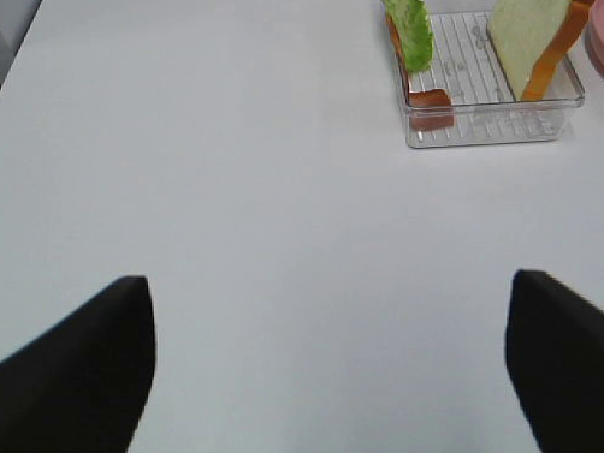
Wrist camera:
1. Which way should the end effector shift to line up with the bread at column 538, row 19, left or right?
That's right.
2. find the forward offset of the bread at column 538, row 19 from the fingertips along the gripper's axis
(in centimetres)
About 37 cm along the axis.
